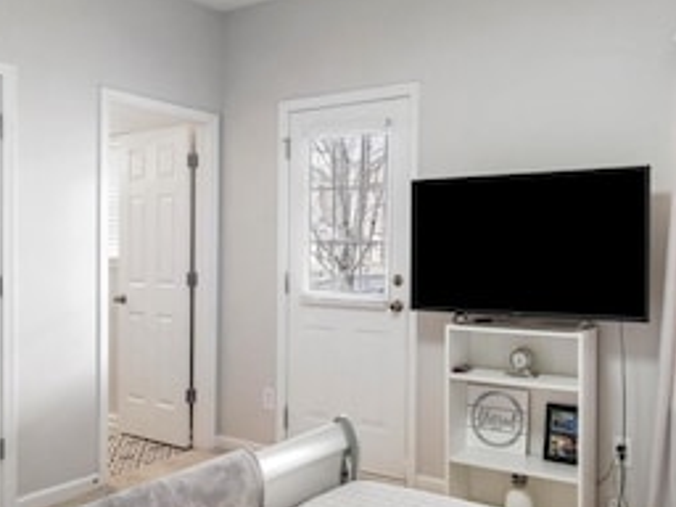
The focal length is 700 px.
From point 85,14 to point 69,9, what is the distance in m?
0.09

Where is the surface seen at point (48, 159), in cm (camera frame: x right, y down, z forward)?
(-142, -47, 355)

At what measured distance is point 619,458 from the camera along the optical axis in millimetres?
2996

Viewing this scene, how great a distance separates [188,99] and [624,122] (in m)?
2.52

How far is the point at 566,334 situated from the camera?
9.71 feet

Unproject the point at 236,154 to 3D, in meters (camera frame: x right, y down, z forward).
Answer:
(-0.62, -0.62, 4.41)

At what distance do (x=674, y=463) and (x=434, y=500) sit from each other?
1.32 meters

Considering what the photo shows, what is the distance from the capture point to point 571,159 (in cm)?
315

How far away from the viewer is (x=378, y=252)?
382 cm

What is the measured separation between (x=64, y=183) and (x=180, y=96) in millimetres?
939

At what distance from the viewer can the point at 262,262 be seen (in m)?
4.28

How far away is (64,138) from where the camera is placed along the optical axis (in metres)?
3.62

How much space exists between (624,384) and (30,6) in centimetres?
329

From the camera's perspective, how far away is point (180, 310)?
4.52 meters

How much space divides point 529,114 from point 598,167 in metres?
0.45

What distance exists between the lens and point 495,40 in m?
3.40

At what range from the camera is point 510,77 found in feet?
11.0

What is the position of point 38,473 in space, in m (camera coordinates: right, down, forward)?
(-1.45, 1.08, 3.53)
